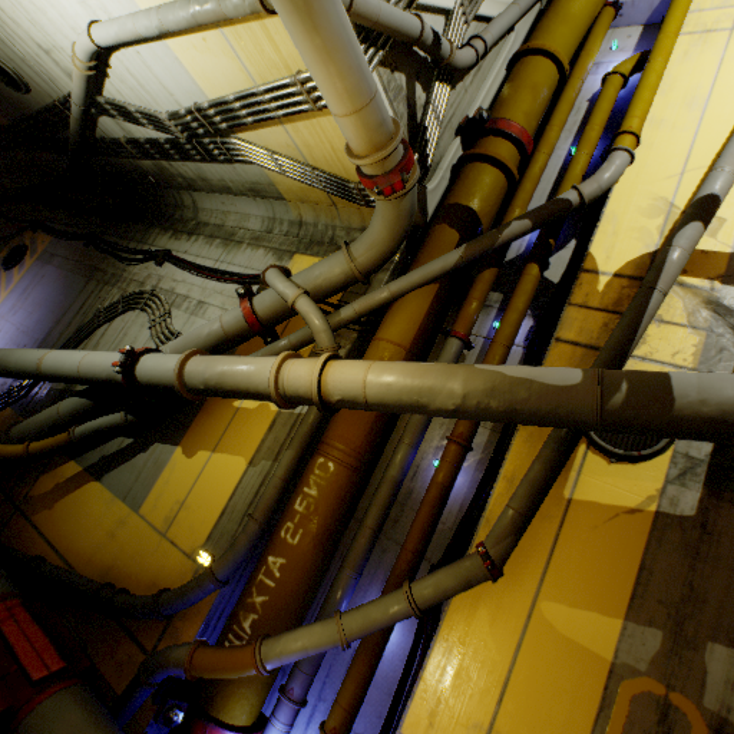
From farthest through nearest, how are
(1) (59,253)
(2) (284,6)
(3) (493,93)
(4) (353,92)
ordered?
(1) (59,253) → (3) (493,93) → (4) (353,92) → (2) (284,6)

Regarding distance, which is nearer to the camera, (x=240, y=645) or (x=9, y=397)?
(x=240, y=645)

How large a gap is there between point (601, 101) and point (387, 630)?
7.21 meters

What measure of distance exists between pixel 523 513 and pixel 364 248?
3551mm

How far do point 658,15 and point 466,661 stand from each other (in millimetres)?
9294

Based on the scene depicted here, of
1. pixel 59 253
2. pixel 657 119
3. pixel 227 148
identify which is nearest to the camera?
pixel 657 119

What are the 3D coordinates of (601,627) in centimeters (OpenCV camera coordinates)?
(193, 213, 388)

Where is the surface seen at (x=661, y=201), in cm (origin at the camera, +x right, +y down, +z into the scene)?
(341, -193, 523)

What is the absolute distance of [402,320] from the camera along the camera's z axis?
5.69 metres

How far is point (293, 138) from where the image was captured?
5.86 m

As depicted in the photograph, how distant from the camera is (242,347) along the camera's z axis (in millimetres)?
7004

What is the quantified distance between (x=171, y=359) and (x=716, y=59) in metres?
7.94

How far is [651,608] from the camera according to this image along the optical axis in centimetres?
380

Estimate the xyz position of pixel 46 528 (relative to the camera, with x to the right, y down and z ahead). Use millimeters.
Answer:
(-4839, 2415, 7052)

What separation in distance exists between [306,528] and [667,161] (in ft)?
19.8

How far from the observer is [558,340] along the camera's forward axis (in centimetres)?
504

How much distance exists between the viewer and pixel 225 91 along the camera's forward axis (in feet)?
18.4

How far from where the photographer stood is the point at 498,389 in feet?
12.5

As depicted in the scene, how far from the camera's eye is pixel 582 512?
4274 millimetres

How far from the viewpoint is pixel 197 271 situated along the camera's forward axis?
8236 mm

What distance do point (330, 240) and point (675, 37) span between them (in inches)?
209

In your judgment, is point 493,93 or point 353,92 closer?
point 353,92

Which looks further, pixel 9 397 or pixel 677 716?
pixel 9 397
